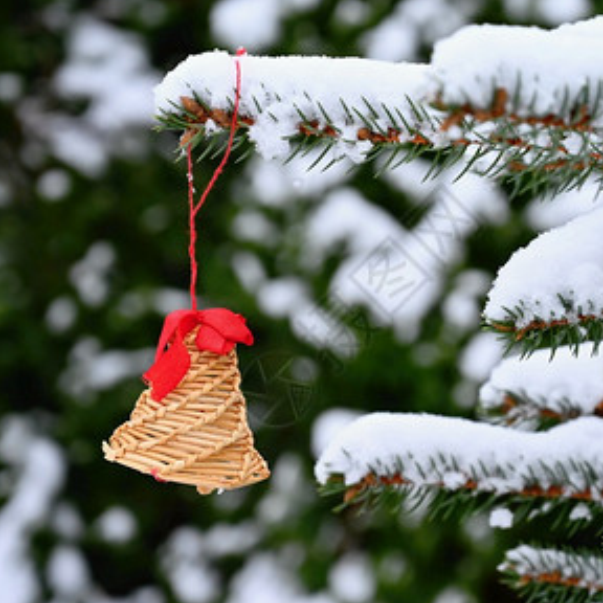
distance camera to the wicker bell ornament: 0.623m.
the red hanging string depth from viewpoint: 0.601m.
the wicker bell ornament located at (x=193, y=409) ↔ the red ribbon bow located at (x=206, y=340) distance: 0.029m.
